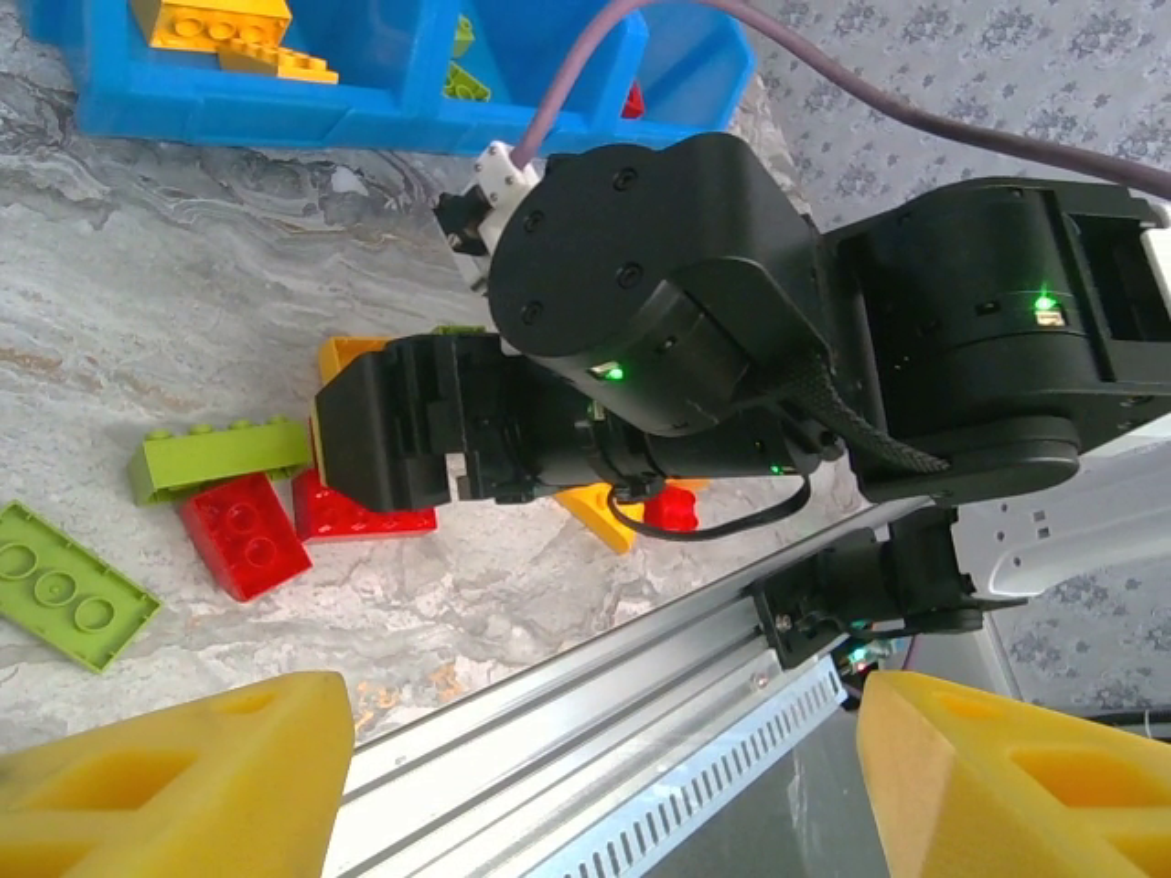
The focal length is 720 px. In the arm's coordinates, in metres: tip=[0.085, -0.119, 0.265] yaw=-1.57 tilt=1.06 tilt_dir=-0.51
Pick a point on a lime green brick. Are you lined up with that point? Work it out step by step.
Lime green brick: at (63, 593)
Going straight down, the gripper lands at: (164, 741)
Error right in the picture ≈ -0.046 m
Error up in the picture ≈ 0.049 m
Picture right, in the arm's axes = (cos(yaw), sin(yaw)) = (cos(-1.57), sin(-1.57)) = (0.001, -1.000)
Picture up, in the arm's axes = (-sin(yaw), cos(yaw)) = (1.000, 0.001)
Move = error right · picture right + error up · picture up = -0.046 · (0.001, -1.000) + 0.049 · (1.000, 0.001) = (0.049, 0.046) m
Target = tip + move = (0.085, -0.119) + (0.049, 0.046) = (0.134, -0.073) m
Distance to move = √(0.049² + 0.046²) = 0.067 m
Lined up (within 0.02 m)? 0.067 ≥ 0.02, so no
